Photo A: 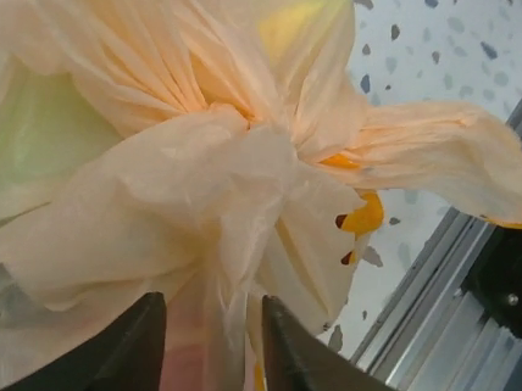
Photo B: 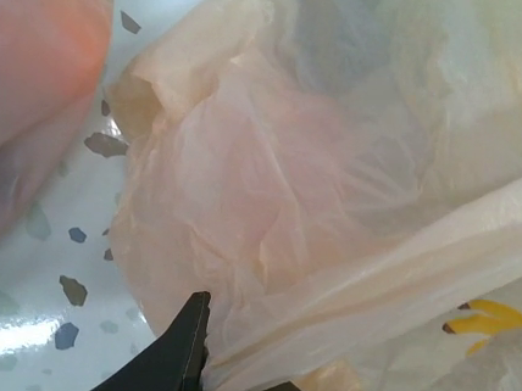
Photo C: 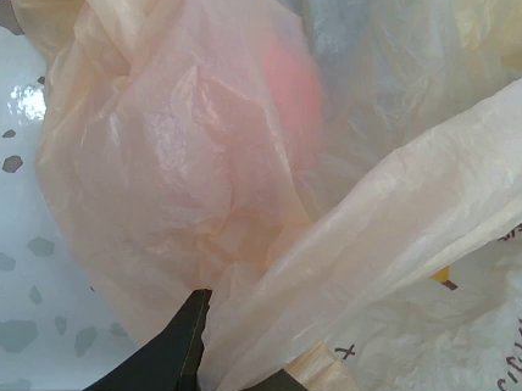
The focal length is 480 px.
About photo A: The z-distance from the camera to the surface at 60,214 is 5.6 inches.
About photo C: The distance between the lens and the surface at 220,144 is 6.5 inches.
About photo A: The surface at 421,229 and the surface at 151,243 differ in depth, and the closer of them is the surface at 151,243.
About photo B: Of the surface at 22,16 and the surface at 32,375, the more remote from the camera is the surface at 32,375.
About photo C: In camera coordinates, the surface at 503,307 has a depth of 9.4 inches.
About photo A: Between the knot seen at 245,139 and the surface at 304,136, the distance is 2.1 inches.
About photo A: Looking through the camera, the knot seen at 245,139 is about 5.7 inches away.
